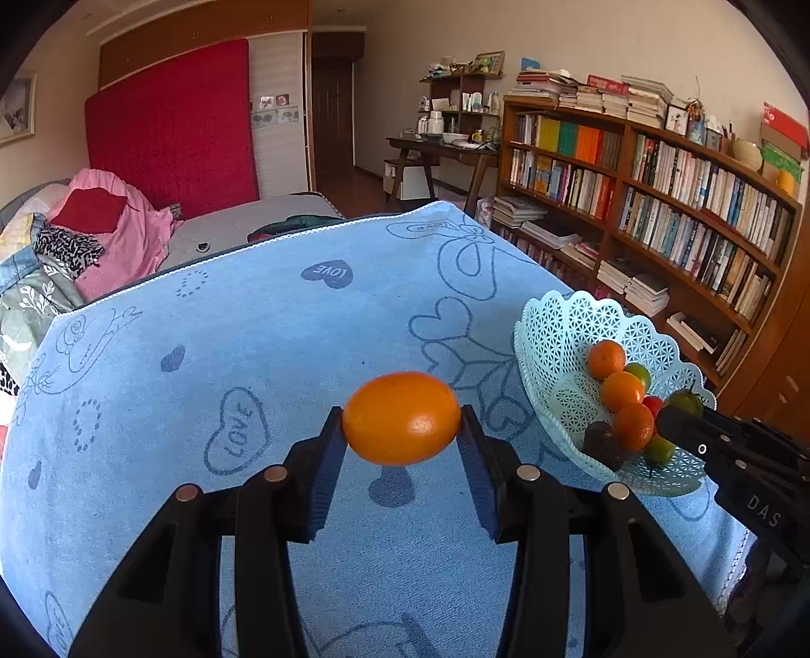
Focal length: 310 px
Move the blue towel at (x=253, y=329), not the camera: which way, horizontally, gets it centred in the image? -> Right.
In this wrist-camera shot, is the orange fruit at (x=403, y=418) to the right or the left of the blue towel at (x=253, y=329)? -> Right.
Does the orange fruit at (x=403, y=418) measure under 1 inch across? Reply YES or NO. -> NO.
